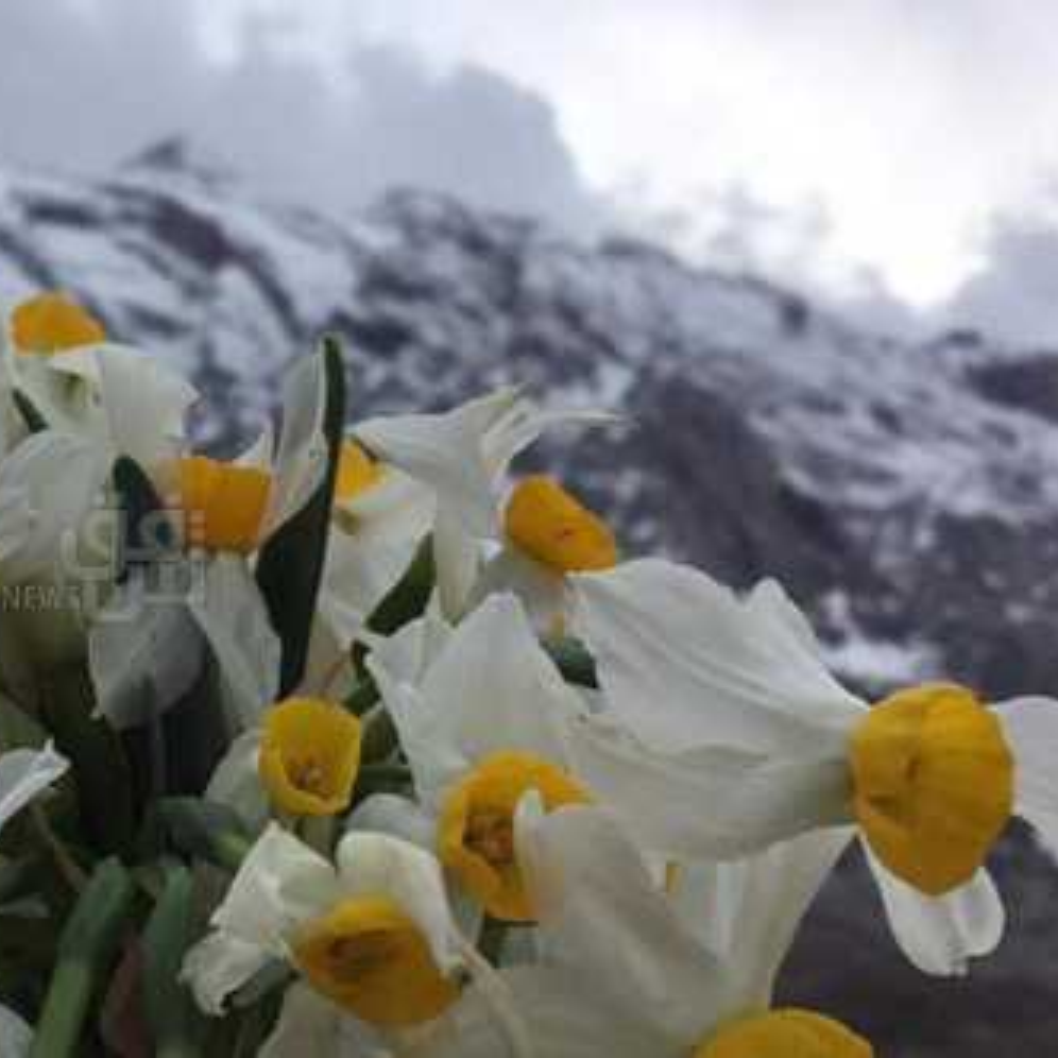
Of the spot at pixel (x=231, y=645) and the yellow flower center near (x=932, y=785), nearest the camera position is the yellow flower center near (x=932, y=785).
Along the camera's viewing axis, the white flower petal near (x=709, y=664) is 21.5 centimeters out.
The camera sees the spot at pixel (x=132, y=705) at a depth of 23.5 centimeters.
